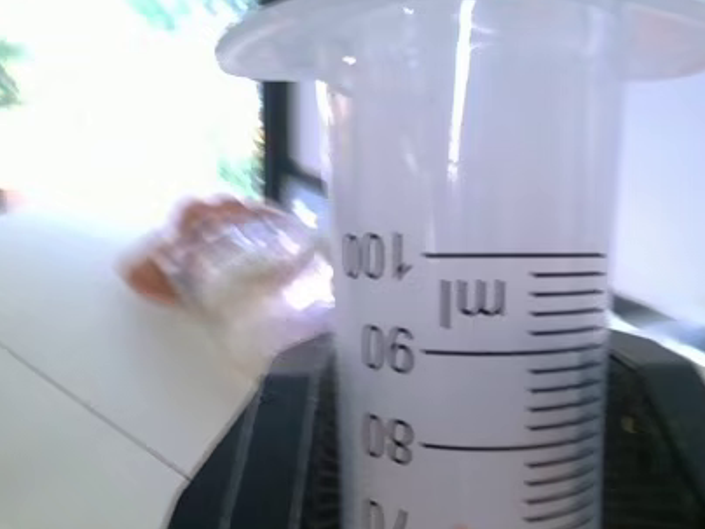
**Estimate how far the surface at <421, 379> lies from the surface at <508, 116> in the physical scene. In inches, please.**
1

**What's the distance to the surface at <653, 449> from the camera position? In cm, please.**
7

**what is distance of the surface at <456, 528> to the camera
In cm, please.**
7

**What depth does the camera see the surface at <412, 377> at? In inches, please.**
3

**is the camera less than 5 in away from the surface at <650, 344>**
yes

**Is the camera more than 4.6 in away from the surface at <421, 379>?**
no

